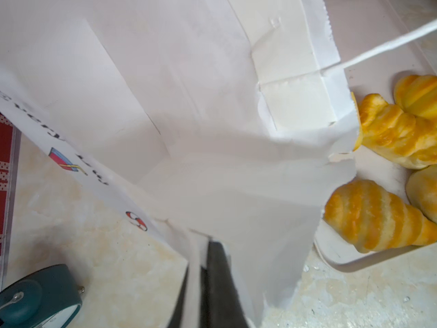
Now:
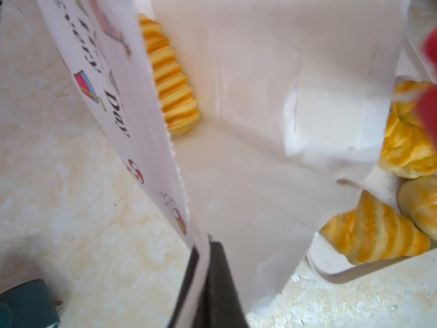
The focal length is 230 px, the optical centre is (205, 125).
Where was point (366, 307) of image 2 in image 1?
[378, 298]
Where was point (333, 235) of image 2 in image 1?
[340, 224]
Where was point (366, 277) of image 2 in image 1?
[376, 267]
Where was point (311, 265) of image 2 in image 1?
[320, 255]
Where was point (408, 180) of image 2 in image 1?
[416, 171]
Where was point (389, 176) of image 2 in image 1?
[396, 168]
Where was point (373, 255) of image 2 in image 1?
[380, 242]
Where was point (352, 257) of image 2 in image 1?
[360, 245]
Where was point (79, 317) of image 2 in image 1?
[99, 302]
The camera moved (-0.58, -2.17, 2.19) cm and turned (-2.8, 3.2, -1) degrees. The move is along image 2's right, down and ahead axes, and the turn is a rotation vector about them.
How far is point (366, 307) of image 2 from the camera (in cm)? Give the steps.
Same point in image 1: (378, 298)
Lens distortion: small, but non-square pixels can throw off triangulation
Depth ≈ 28.8 cm
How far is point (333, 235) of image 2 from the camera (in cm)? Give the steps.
Same point in image 1: (340, 224)
Lens distortion: small, but non-square pixels can throw off triangulation
Depth ≈ 28.1 cm
